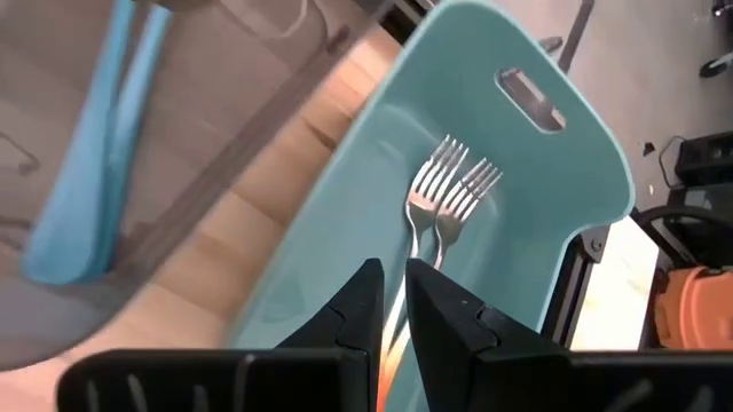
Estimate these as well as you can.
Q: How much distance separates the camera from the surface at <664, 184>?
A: 2.014 meters
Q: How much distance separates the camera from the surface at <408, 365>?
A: 0.203 meters
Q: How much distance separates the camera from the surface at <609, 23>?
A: 1.910 meters
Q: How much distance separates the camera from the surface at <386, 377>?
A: 0.197 meters
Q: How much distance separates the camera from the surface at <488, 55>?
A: 0.168 meters
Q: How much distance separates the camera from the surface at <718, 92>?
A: 2.436 meters
